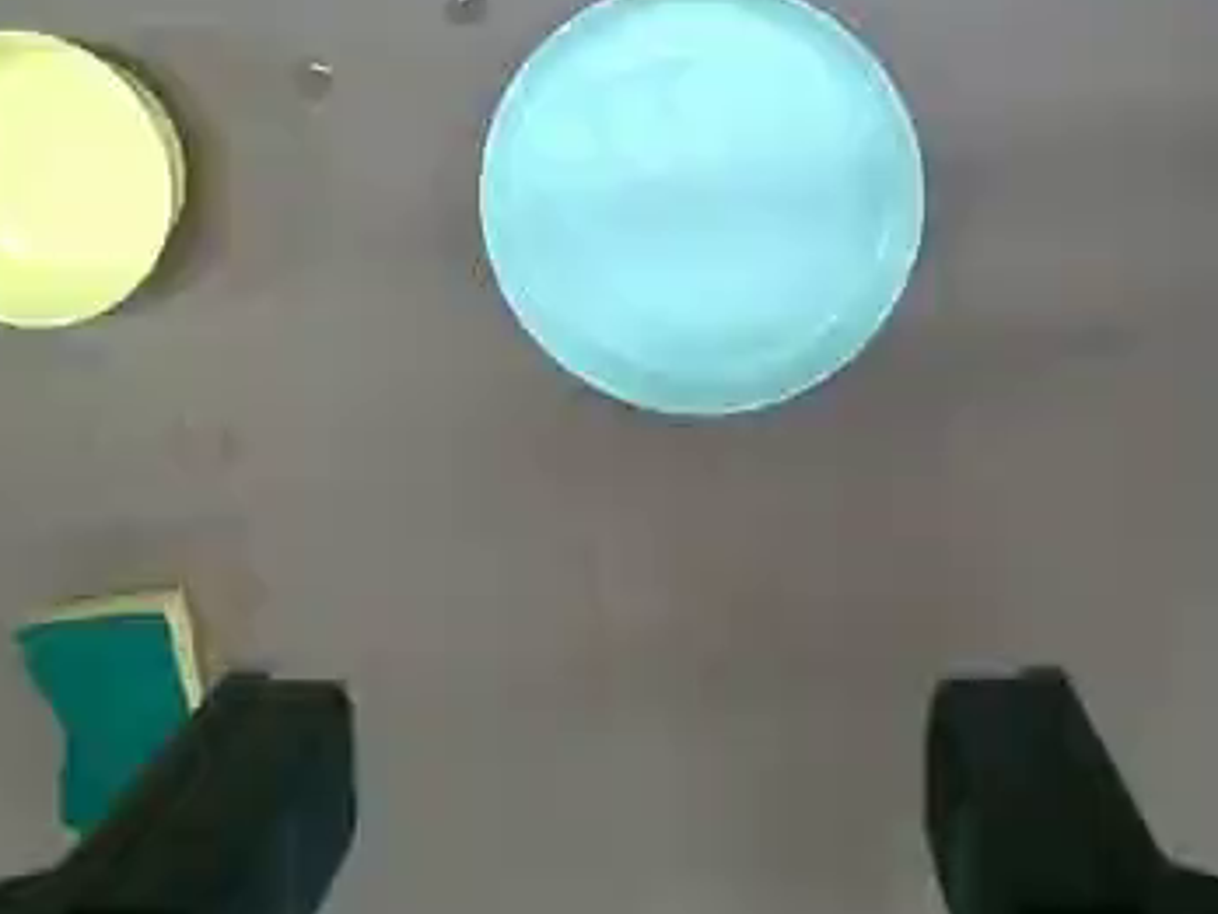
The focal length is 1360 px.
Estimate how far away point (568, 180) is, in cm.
57.8
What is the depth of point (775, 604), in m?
0.624
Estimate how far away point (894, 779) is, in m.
0.645
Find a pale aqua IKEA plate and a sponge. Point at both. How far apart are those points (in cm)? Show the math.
Pale aqua IKEA plate: at (705, 187), depth ≈ 57.9 cm
Sponge: at (113, 663), depth ≈ 59.9 cm
Gap across the image ≈ 33.8 cm
Depth gap = 59.9 − 57.9 = 2.0 cm
Distance = √(gap across the image² + depth gap²) = √(33.8² + 2.0²) = 33.9 cm
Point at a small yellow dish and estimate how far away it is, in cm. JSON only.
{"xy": [29, 169], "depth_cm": 57.1}
